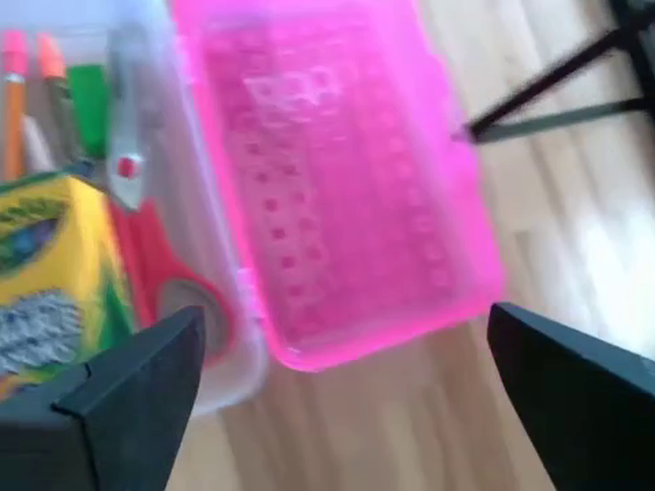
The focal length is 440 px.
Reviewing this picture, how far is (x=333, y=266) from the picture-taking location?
26.4 cm

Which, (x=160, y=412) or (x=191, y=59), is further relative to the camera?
(x=191, y=59)

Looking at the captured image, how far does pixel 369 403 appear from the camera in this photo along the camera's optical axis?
10.19 inches

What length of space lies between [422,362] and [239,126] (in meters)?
0.18

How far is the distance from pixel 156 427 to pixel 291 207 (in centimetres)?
19.1

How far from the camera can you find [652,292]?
36.0 cm

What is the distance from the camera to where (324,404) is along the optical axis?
249 millimetres

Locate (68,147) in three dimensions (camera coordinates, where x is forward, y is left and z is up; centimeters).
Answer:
(22.2, 13.4, 5.0)

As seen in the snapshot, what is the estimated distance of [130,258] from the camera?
0.22m

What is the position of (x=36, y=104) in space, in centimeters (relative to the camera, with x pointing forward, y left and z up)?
(22.3, 15.2, 7.4)

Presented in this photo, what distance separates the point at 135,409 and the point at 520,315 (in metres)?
0.08

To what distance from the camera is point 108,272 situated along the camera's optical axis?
0.18 metres

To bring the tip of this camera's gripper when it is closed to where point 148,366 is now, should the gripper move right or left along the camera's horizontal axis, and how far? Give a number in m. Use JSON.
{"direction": "left", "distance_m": 0.037}

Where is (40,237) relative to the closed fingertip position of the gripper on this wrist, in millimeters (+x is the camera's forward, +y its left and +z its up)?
(59, 119, 22)

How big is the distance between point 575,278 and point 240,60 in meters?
0.28

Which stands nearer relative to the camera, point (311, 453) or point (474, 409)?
point (311, 453)

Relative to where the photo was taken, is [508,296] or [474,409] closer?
[474,409]

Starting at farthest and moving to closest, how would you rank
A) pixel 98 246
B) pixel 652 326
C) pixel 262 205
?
pixel 652 326
pixel 262 205
pixel 98 246

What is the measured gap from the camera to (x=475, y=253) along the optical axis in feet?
0.98

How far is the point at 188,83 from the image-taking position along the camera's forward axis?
0.786 ft

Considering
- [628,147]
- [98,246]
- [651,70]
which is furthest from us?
[651,70]

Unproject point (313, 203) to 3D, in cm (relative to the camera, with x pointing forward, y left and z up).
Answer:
(26.7, 0.9, 2.5)

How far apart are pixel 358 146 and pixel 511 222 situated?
0.13m

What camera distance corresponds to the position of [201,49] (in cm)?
25.9

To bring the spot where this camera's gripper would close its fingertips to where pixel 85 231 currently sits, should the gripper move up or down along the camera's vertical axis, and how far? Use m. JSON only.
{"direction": "up", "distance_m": 0.025}

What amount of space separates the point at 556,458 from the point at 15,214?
195mm

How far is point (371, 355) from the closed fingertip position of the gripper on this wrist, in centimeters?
16.3
